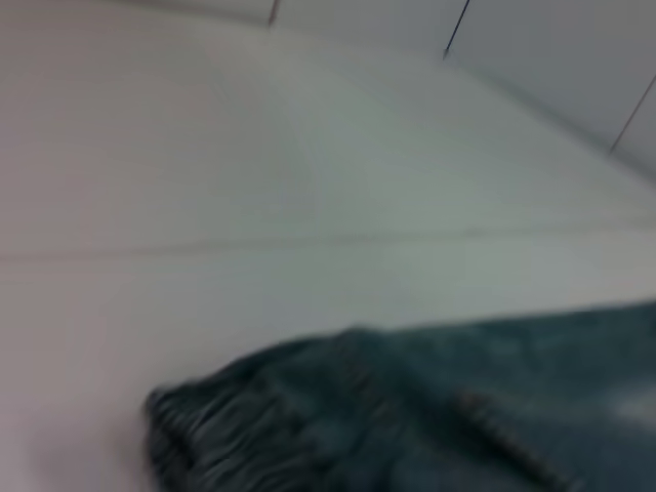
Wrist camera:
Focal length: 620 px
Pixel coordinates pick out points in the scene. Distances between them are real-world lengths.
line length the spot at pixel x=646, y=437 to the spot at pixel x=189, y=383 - 27.9 cm
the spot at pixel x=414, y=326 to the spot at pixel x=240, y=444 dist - 17.2 cm
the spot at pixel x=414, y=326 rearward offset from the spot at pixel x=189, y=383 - 10.7 cm
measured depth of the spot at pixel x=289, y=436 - 28.7 cm
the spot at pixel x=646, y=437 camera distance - 38.5 cm
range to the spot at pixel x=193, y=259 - 40.2 cm
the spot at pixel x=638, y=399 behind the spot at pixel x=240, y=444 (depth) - 14.9 cm
